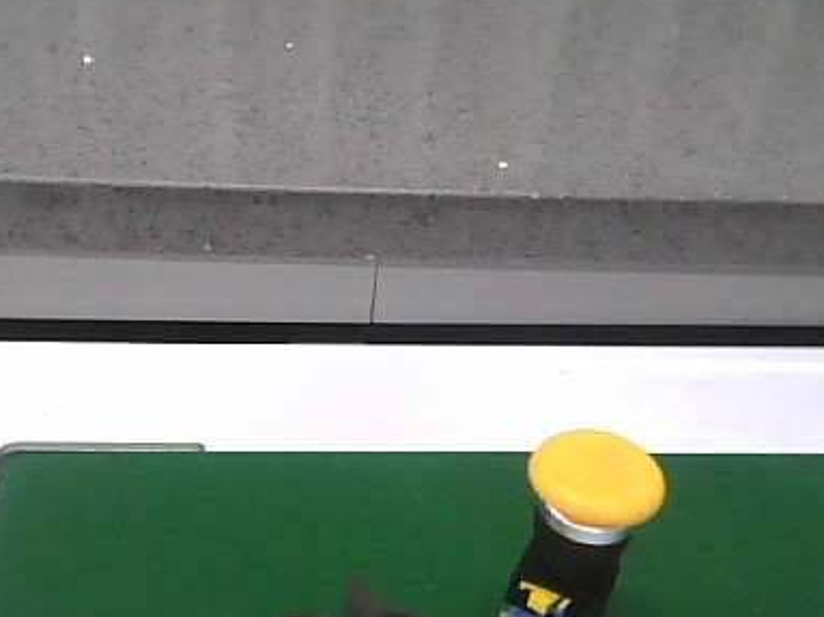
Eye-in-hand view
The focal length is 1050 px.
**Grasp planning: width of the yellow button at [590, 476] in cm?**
3.8 cm

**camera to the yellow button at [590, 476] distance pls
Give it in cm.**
30.8 cm

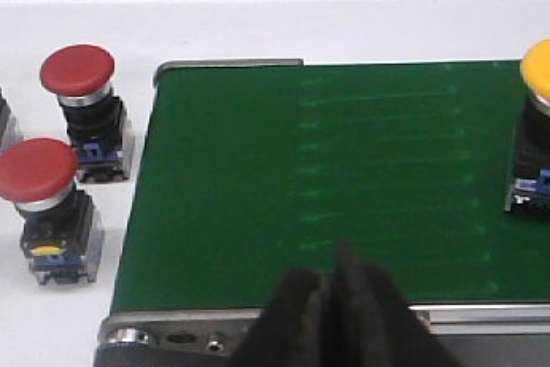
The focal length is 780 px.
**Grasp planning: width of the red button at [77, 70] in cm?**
3.8 cm

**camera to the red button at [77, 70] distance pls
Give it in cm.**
40.9 cm

